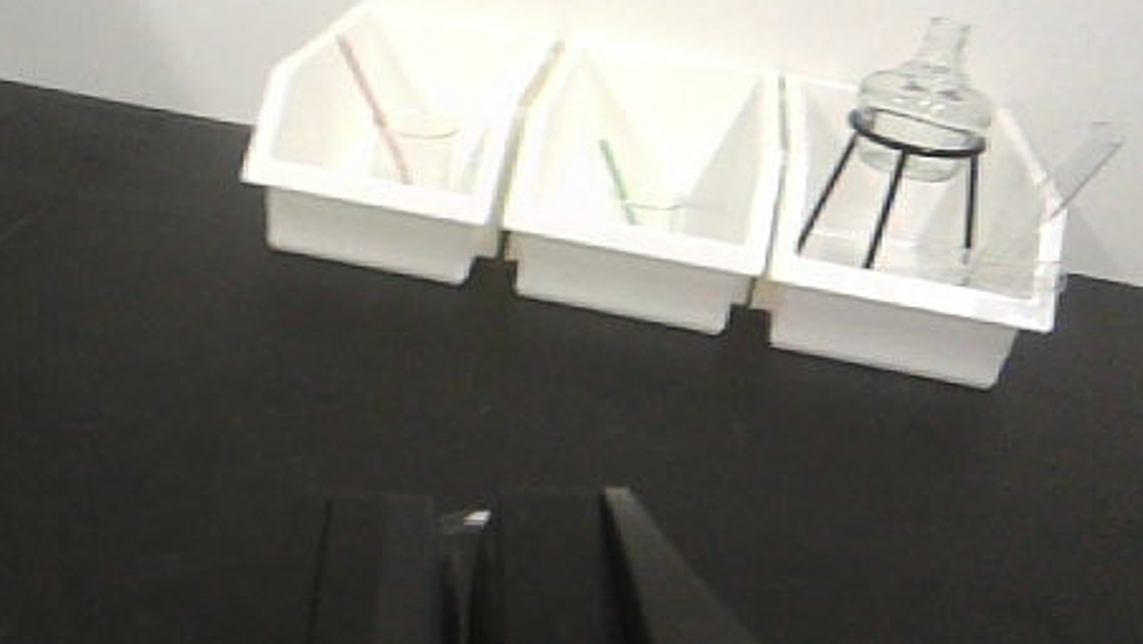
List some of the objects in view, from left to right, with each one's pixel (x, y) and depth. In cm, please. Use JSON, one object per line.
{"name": "white plastic bin", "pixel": [383, 140], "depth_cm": 80.1}
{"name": "white plastic bin", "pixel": [644, 183], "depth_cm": 90.2}
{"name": "white plastic bin", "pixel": [911, 313], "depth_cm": 69.1}
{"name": "clear glass flask", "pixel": [928, 100], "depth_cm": 70.8}

